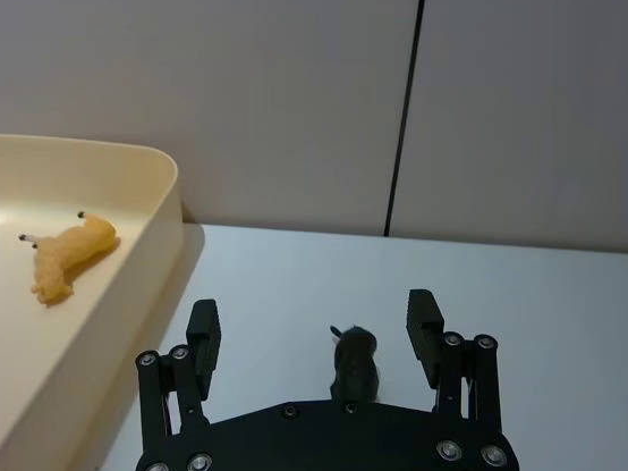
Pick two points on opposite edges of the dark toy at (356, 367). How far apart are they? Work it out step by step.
True size ≈ 2.4 cm
Opposite edges: (334, 367), (376, 367)
Size in pixels = 376 - 334 = 42 px
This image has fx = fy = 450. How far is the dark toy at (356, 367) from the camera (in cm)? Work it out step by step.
Distance from the camera = focal length · true size / size in pixels = 450 · 2.4 / 42 = 25.7 cm
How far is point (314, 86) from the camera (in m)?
0.35
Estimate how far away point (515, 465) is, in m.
0.10
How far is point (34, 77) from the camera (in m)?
0.36
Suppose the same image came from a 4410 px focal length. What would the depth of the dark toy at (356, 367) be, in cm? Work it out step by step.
Distance from the camera = focal length · true size / size in pixels = 4410 · 2.4 / 42 = 252.0 cm
